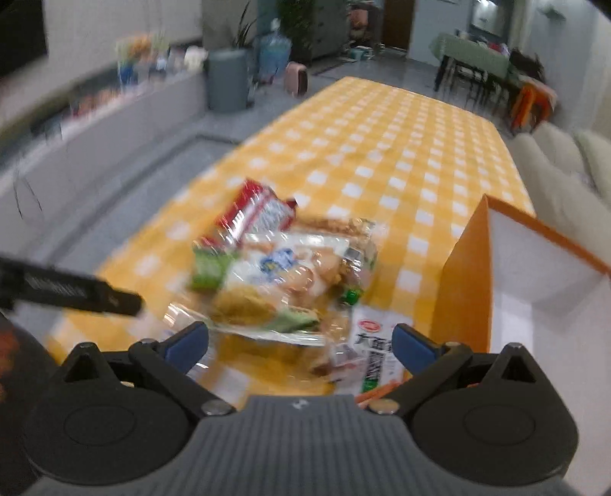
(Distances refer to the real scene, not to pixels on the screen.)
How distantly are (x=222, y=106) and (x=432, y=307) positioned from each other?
1731mm

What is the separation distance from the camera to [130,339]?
0.236 metres

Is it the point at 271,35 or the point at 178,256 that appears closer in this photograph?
the point at 178,256

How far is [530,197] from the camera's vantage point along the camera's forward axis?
2.298ft

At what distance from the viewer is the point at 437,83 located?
260.3 cm

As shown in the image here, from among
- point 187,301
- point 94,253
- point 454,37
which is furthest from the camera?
point 454,37

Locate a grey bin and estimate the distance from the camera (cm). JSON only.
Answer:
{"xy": [227, 80], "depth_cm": 142.7}

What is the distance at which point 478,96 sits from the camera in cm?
270.9

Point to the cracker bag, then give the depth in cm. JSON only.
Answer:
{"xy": [278, 274], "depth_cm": 24.0}

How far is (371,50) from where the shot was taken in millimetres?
3481

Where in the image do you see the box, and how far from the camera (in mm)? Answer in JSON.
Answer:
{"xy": [534, 282], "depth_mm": 262}

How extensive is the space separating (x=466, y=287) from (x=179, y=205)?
360 millimetres

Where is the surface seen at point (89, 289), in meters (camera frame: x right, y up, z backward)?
(-0.112, -0.017, -0.120)

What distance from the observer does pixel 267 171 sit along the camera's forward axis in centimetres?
43.2

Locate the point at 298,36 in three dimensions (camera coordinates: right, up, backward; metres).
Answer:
(-0.028, 2.284, -2.313)

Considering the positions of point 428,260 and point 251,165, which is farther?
point 251,165

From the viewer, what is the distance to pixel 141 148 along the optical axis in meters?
1.281

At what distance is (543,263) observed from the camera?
241mm

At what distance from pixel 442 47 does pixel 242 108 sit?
2.304 m

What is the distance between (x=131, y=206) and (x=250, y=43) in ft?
6.392
